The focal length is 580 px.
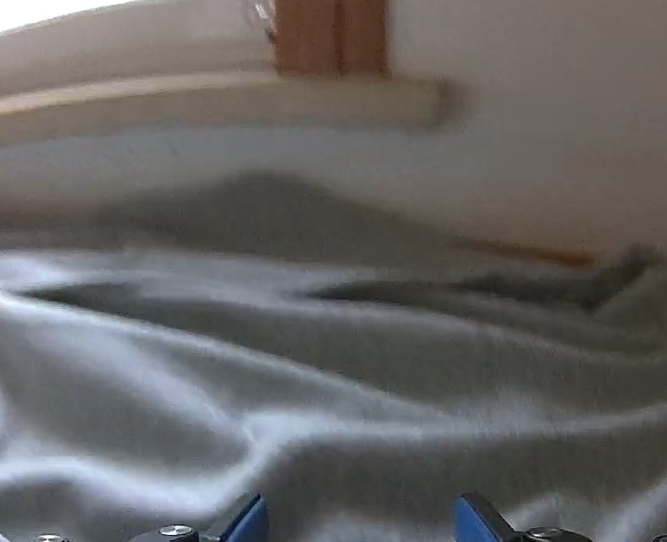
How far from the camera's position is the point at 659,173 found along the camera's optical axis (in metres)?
0.368

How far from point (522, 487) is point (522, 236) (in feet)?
0.838

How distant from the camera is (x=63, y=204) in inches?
18.86

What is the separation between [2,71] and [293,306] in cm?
49.3

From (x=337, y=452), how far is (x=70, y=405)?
0.114 meters

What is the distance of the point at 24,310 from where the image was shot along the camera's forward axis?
285mm

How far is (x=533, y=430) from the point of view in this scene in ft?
0.676

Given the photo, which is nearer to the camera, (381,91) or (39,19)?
(381,91)

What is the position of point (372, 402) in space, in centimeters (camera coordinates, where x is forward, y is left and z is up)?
(22.1, -1.5, -5.0)

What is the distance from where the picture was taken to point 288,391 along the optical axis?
22.2 cm

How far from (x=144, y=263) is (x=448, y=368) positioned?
19.9 cm

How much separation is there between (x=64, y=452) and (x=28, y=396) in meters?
0.047

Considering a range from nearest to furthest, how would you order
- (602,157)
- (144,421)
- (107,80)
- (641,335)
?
(144,421) < (641,335) < (602,157) < (107,80)

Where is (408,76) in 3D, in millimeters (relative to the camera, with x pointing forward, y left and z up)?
(379, -48, 131)

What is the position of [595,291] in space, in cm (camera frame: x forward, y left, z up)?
(31.1, -14.6, -0.8)

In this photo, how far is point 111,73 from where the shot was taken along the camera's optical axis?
20.82 inches

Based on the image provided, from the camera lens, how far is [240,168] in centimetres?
43.4

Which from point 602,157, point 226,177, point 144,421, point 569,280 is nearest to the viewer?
point 144,421

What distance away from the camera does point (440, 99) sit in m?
0.378

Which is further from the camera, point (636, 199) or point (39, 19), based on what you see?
point (39, 19)

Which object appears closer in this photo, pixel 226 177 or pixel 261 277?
pixel 261 277

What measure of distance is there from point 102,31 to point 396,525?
52.7cm

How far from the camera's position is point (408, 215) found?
0.420 meters
